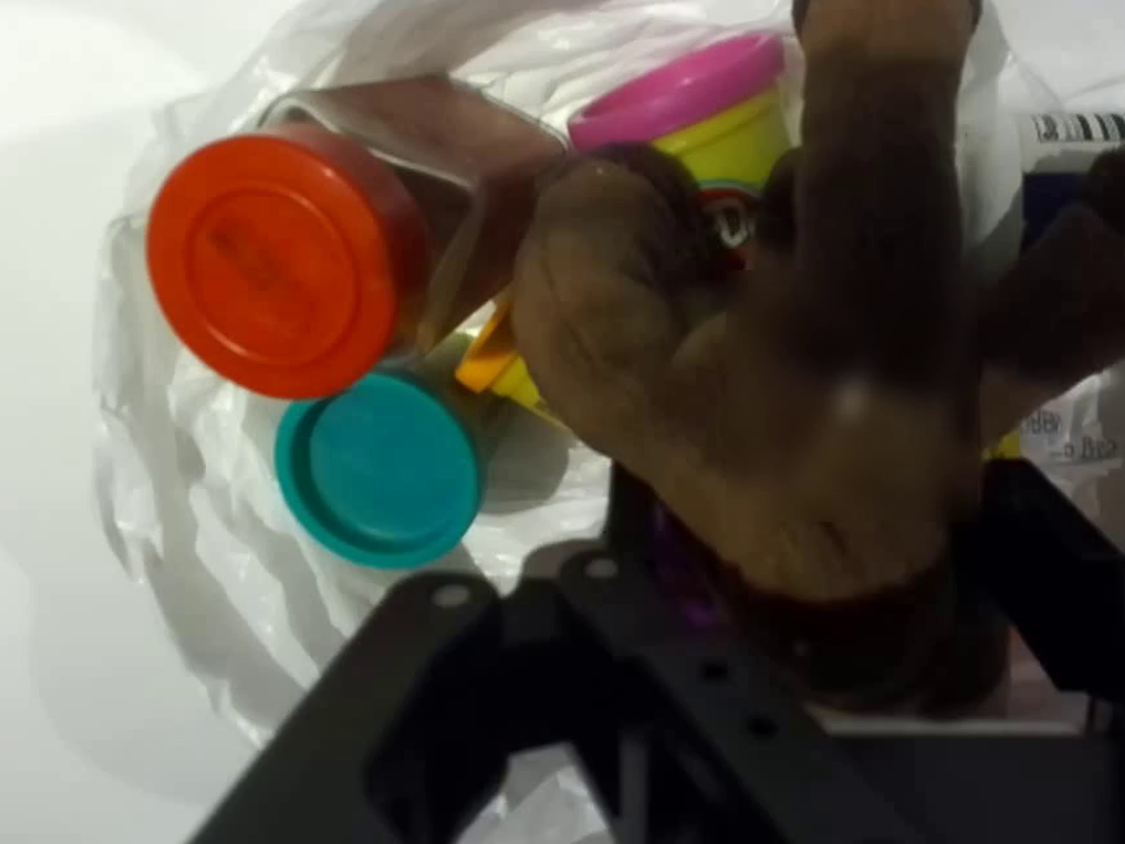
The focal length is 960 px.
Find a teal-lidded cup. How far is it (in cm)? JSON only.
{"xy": [382, 468], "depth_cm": 22.2}
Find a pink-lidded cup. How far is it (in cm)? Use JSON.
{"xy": [709, 101], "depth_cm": 19.4}
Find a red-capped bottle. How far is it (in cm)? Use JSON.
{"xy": [273, 264], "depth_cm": 15.3}
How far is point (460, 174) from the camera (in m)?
0.176
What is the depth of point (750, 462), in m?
0.133
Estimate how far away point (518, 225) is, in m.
0.195
